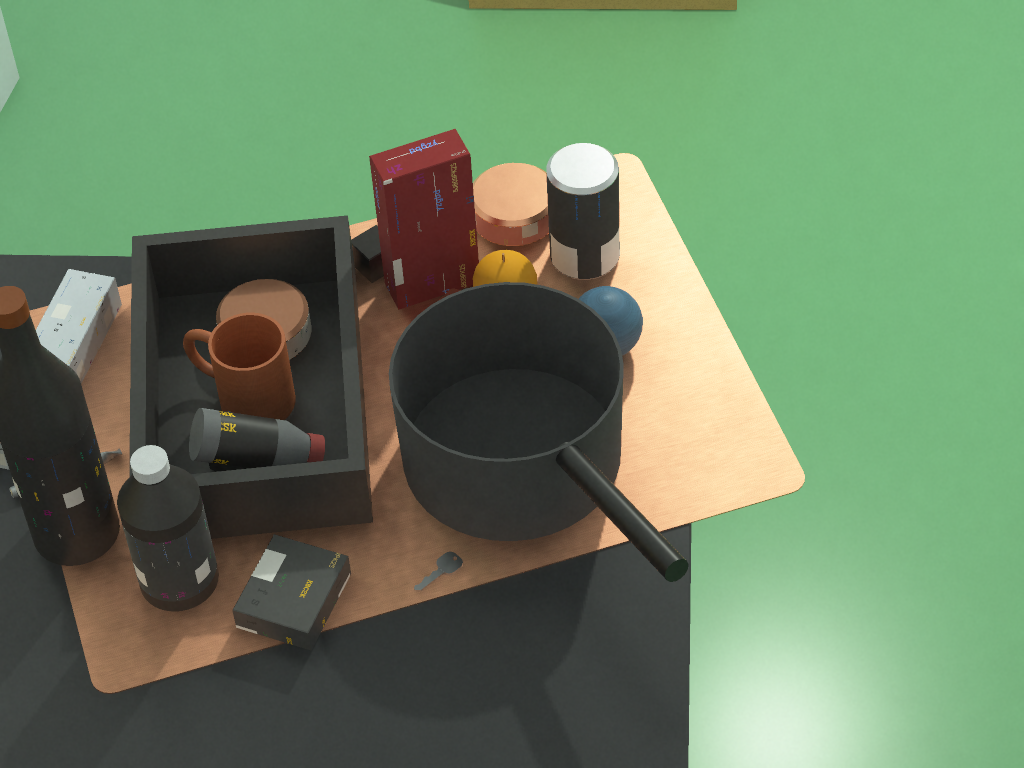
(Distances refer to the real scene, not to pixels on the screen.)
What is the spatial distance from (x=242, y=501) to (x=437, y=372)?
0.223 meters

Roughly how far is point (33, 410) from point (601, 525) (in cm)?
49.6

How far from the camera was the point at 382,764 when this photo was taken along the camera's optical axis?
6.376 feet

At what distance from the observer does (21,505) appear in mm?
2051

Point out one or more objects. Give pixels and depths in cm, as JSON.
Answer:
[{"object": "key", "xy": [443, 568], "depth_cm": 205.9}]

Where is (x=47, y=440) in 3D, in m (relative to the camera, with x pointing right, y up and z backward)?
(-0.376, -0.046, -1.952)

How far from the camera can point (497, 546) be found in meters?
2.076

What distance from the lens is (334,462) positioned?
204.7 centimetres

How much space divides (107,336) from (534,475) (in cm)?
47.9

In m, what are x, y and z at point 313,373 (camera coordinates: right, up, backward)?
(-0.181, 0.010, -2.206)

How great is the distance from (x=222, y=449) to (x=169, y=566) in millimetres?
116

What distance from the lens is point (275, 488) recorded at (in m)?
2.049

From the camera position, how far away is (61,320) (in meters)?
2.212

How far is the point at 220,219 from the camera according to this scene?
345.4 centimetres

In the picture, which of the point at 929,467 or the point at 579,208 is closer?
the point at 579,208

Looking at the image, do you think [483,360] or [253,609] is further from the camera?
[483,360]

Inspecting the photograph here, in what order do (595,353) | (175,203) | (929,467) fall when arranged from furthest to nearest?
(175,203), (929,467), (595,353)

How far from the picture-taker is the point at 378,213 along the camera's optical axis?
7.195 feet
